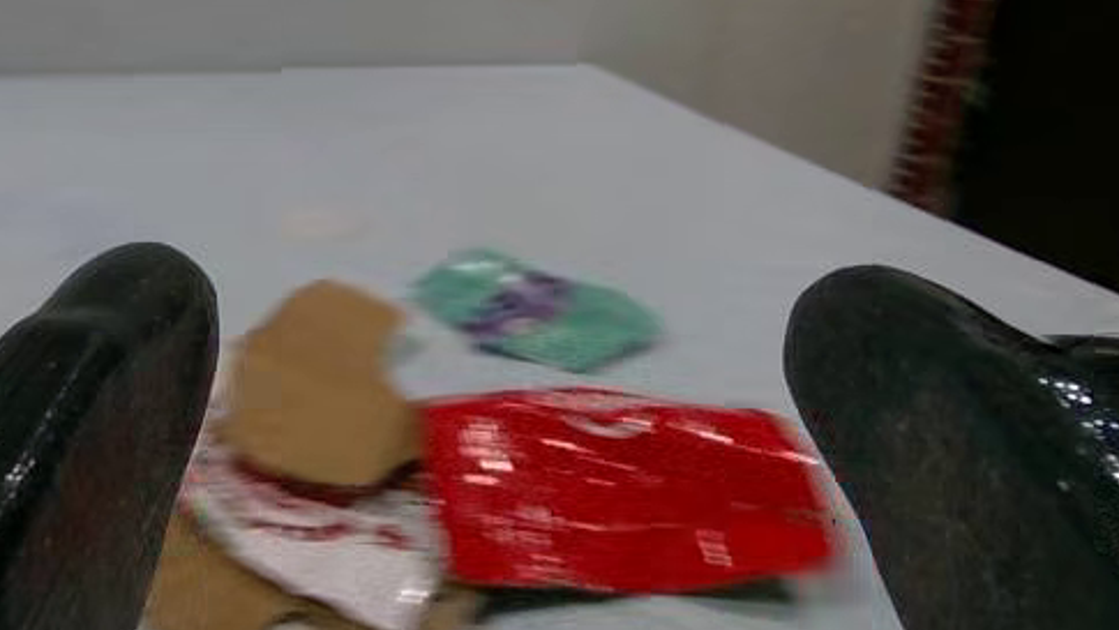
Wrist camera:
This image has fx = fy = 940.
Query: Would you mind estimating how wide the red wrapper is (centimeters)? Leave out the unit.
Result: 6
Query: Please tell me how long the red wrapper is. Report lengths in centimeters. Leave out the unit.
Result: 11
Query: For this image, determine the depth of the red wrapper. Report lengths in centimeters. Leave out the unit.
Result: 27
